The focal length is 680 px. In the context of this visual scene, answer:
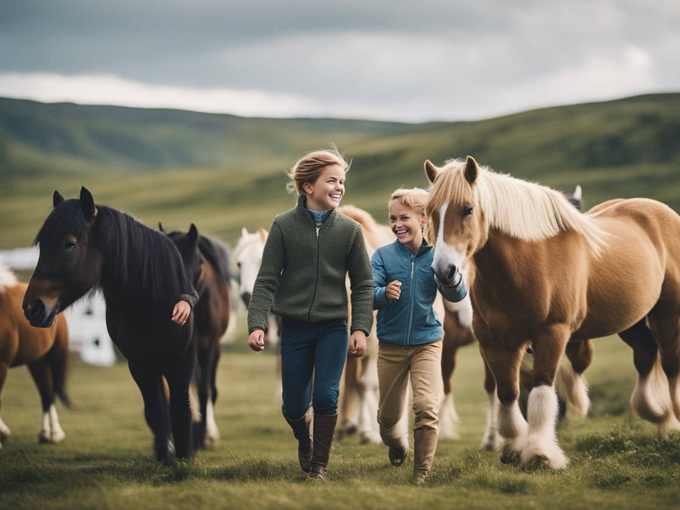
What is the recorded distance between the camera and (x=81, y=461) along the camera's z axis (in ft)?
26.0

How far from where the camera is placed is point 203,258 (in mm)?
8896

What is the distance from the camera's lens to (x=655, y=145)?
65.4m

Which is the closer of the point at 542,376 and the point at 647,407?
the point at 542,376

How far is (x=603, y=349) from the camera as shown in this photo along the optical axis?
2054 cm

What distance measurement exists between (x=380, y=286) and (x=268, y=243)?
3.24 feet

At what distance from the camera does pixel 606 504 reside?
4.26m

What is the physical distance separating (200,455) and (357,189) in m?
69.6

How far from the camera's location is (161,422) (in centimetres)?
588

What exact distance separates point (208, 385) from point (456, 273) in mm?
5238

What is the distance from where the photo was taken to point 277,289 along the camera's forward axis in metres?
5.12

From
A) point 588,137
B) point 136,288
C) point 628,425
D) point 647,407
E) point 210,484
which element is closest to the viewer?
point 210,484

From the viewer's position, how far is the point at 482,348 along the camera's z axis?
615 cm

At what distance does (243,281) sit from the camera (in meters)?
9.75

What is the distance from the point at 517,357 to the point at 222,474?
8.81 feet

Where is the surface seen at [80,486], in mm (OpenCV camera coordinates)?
(-1859, 1659, 4877)

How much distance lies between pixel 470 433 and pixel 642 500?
632cm

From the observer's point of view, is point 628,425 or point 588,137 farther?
point 588,137

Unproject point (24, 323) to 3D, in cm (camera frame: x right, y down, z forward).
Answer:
(-402, 87, 867)

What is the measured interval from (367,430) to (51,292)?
5.04 metres

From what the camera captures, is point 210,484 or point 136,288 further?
point 136,288

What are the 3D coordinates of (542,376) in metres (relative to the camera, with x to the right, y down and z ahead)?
(1.67, 1.01, 5.61)

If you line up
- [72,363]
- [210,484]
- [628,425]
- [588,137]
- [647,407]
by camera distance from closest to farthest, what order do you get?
[210,484], [647,407], [628,425], [72,363], [588,137]
